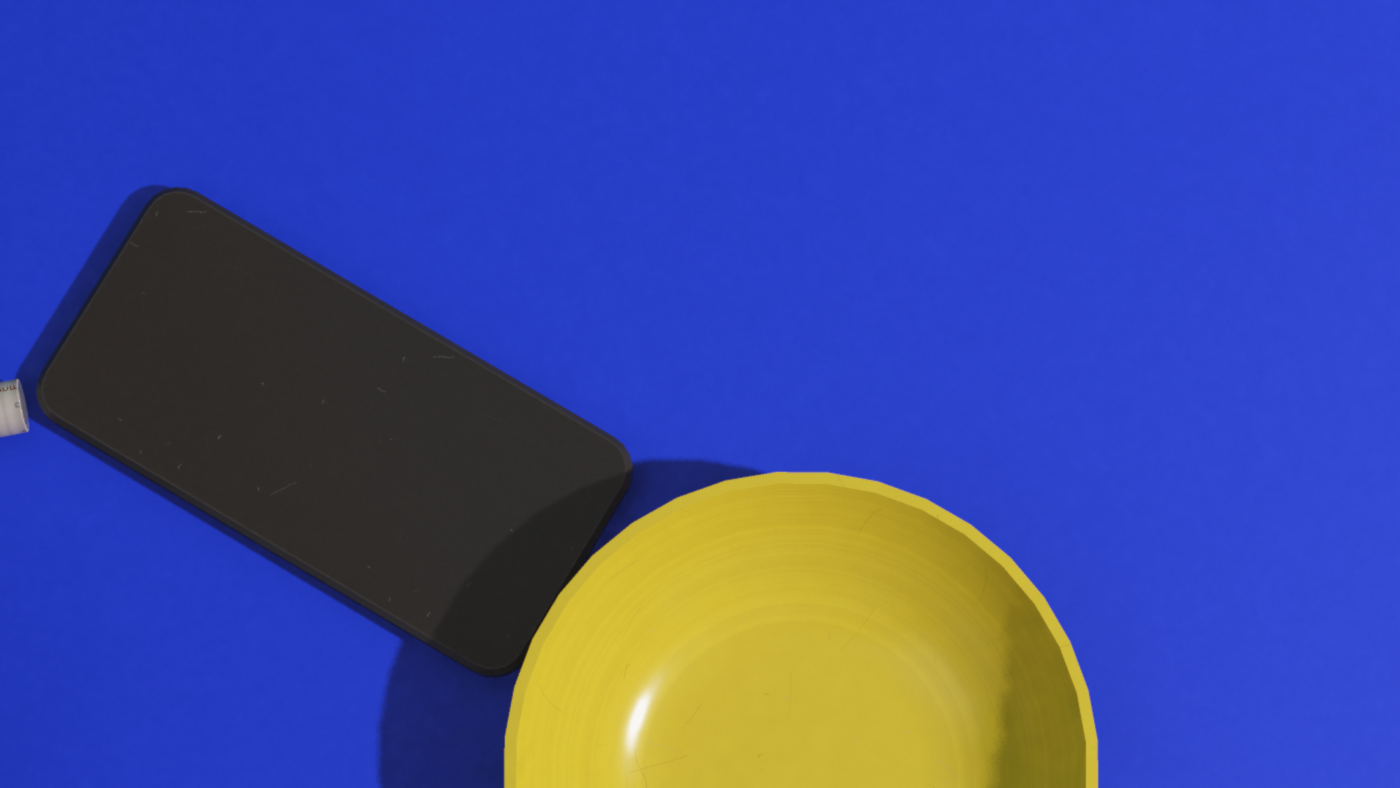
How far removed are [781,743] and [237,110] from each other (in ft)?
0.73

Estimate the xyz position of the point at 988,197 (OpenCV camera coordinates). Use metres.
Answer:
(0.077, -0.052, 1.373)

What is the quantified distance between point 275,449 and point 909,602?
171mm

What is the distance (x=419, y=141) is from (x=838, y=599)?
167 millimetres

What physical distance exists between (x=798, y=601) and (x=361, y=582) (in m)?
0.12

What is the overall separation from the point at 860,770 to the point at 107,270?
23.9cm

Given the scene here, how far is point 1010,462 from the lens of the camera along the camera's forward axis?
1360mm

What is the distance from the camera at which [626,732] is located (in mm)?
1341

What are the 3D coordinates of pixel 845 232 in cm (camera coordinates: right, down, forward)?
(3.9, -4.3, 137.1)

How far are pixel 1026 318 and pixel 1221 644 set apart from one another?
0.331 feet

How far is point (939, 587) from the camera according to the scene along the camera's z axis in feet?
4.39

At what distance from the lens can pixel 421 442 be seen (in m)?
1.35

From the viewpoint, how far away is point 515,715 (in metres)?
1.31

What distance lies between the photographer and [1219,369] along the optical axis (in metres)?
1.36

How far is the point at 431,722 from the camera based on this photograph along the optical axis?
1.35 m

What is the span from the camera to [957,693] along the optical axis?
1.34 metres

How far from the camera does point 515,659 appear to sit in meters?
1.34

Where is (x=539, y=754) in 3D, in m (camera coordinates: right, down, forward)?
(-0.041, 0.093, 1.322)
